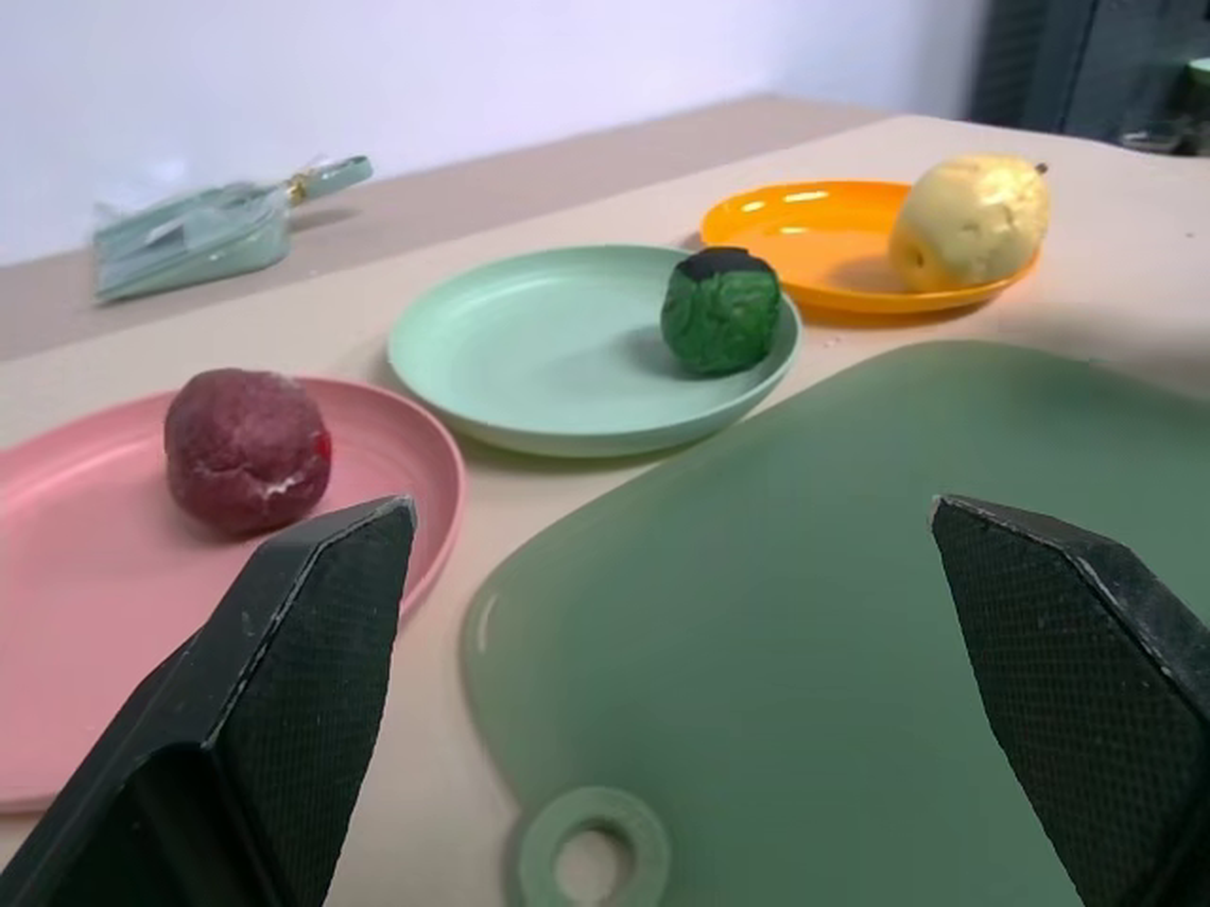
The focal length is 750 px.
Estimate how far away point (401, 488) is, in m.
0.288
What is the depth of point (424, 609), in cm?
24.3
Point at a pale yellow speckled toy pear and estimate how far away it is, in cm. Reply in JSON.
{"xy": [972, 222], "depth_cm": 38.3}
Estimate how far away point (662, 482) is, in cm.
29.3
